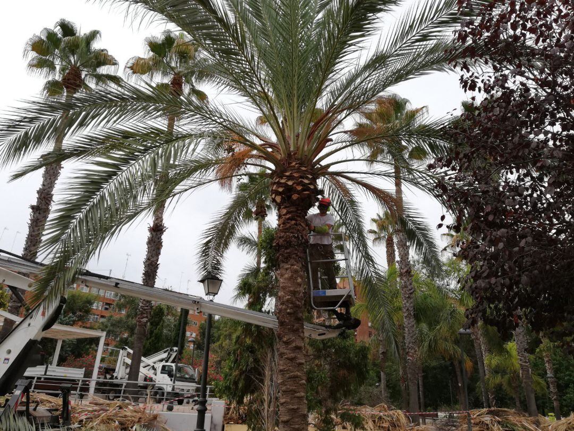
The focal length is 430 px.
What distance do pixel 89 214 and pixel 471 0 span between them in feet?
22.1

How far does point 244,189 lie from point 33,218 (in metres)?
8.03

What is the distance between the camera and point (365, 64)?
27.2 ft

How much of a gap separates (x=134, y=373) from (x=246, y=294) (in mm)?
6341

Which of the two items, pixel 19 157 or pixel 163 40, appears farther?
pixel 163 40

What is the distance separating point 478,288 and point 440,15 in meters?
4.92

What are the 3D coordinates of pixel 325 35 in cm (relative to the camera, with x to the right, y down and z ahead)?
(67, -317, 755)

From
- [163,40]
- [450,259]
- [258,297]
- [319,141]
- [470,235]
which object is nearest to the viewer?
[470,235]

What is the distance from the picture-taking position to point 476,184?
244 inches

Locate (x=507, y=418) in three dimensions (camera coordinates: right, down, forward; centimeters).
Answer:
(614, 565, 1193)

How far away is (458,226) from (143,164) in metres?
4.62

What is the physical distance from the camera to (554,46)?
17.9ft

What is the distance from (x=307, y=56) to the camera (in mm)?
7680

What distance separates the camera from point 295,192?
24.6 feet

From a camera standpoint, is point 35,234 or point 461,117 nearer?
point 461,117

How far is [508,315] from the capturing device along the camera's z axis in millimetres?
6020

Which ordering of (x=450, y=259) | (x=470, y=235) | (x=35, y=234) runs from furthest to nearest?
(x=450, y=259), (x=35, y=234), (x=470, y=235)

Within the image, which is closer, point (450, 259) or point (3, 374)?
point (3, 374)

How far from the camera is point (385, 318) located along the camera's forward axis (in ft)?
33.1

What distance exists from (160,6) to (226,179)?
14.2 feet

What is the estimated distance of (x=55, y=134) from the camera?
6590mm

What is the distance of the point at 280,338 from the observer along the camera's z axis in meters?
6.83

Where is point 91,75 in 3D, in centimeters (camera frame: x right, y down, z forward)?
(-736, -525, 1611)
